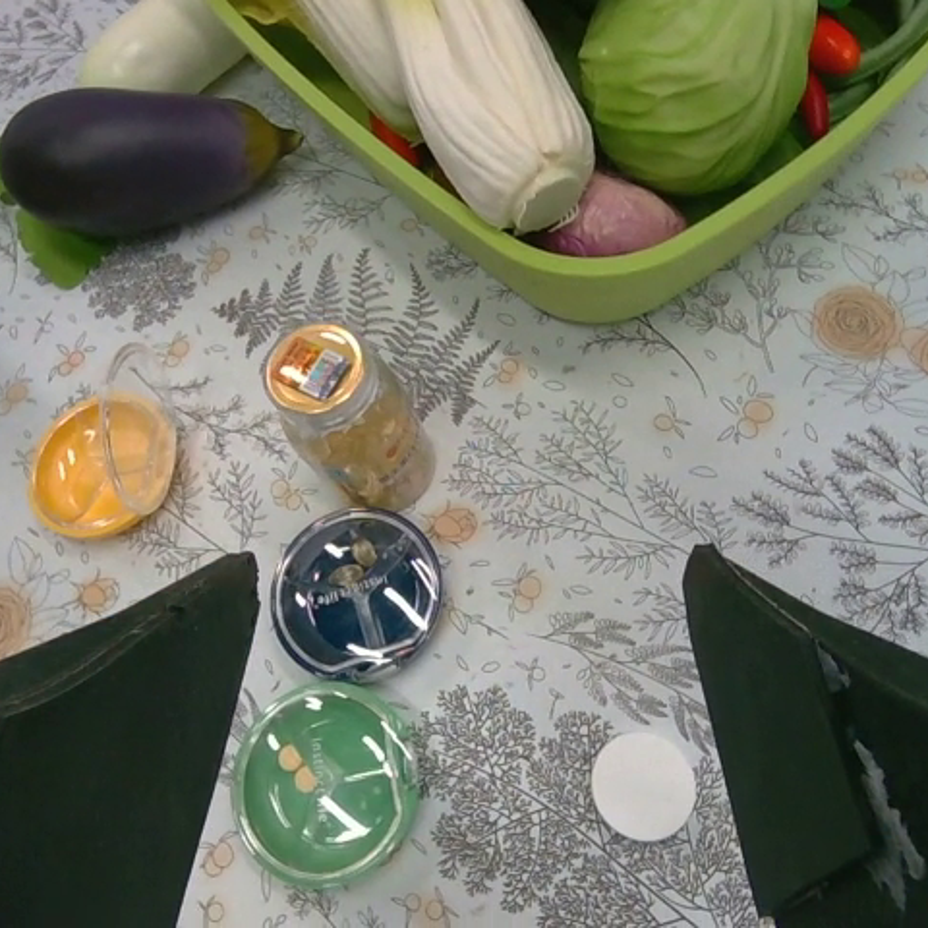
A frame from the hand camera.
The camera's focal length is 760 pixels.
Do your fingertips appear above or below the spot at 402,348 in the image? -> Below.
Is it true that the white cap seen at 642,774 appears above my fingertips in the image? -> No.
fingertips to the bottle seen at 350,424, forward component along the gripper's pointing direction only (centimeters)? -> Approx. 11.0 centimeters.
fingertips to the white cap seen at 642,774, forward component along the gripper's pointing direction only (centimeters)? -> Approx. 1.5 centimeters.
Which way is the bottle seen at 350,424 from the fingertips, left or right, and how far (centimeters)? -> Left by 4.5 centimeters.
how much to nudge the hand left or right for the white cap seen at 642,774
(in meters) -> Right by 0.063 meters.
